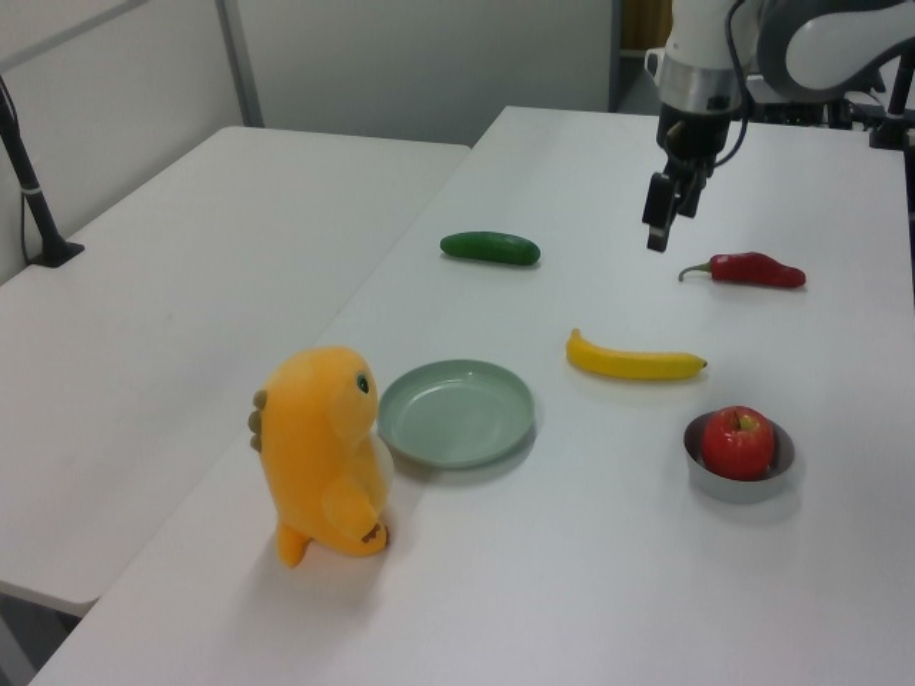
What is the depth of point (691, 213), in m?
1.069
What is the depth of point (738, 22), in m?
0.842
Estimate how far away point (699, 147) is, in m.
0.934
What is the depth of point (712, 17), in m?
0.841
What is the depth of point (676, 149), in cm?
94.3
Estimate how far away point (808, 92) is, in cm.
78.6
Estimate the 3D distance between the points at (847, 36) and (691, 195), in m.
0.322
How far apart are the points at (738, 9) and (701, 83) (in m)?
0.078
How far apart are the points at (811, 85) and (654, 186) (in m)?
0.206
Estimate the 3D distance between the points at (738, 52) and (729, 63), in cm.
1.4
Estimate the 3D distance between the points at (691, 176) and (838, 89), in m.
0.208
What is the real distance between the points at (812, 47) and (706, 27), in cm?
12.4
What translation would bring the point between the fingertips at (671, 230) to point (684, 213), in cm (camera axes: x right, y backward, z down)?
2.3, -2.8, -2.5
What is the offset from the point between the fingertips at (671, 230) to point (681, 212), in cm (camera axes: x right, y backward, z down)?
1.9, -2.9, -2.7
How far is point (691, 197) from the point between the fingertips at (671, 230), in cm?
5.0
